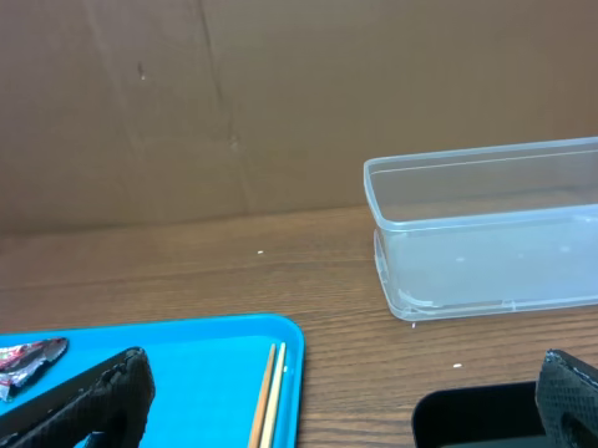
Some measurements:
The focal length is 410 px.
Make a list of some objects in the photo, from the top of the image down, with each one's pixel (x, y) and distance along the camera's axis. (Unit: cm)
1. wooden chopstick: [261, 407], 30.0 cm
2. wooden chopstick: [269, 421], 28.7 cm

